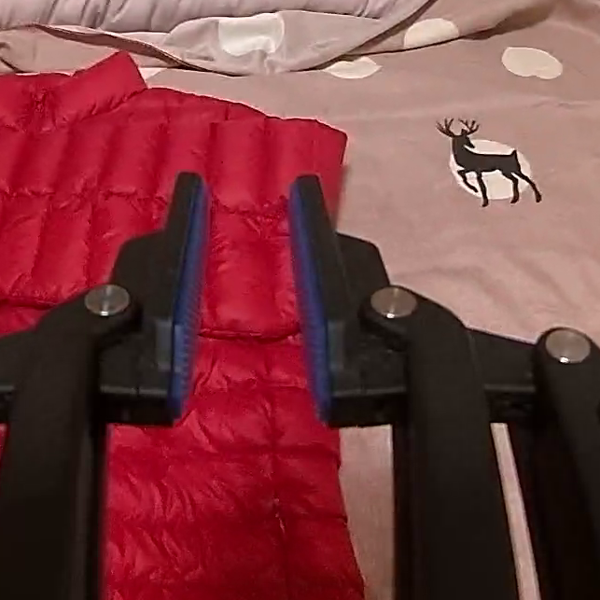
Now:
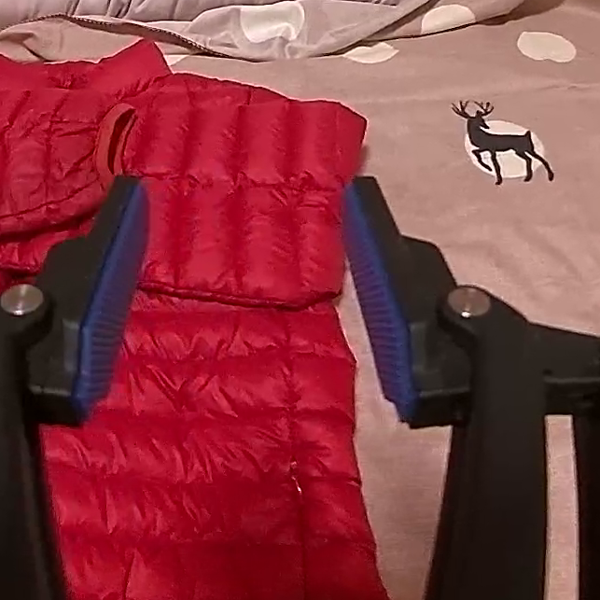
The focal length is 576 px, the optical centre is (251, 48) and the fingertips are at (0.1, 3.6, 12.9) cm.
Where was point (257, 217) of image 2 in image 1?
[230, 244]
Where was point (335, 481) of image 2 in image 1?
[321, 518]
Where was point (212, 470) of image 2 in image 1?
[192, 508]
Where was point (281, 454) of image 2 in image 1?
[263, 492]
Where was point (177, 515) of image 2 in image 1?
[158, 554]
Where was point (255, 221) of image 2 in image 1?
[228, 249]
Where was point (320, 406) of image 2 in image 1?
[304, 442]
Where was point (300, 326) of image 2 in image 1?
[282, 358]
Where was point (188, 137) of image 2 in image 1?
[158, 155]
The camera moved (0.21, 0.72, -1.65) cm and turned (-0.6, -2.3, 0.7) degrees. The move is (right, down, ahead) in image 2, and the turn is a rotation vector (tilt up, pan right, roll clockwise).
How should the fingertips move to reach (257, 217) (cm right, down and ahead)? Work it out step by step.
Same point in image 1: (230, 244)
Lens distortion: too large to triangulate
Depth by eye ≈ 33.1 cm
Right of the camera ≈ 0.4 cm
Down from the camera ≈ 10.0 cm
From the fingertips = (right, down, depth) - fingertips = (0.4, 10.0, 33.1) - (0.1, 3.6, 12.9) = (0.3, 6.4, 20.2) cm
Would the fingertips close on that exact spot? no
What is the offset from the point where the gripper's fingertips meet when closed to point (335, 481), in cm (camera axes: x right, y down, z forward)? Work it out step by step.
Same point in image 1: (321, 518)
Lens distortion: too large to triangulate
Depth by eye ≈ 20.6 cm
Right of the camera ≈ 3.9 cm
Down from the camera ≈ 19.8 cm
From the fingertips = (right, down, depth) - fingertips = (3.9, 19.8, 20.6) - (0.1, 3.6, 12.9) = (3.8, 16.2, 7.7) cm
Would the fingertips close on that exact spot? no
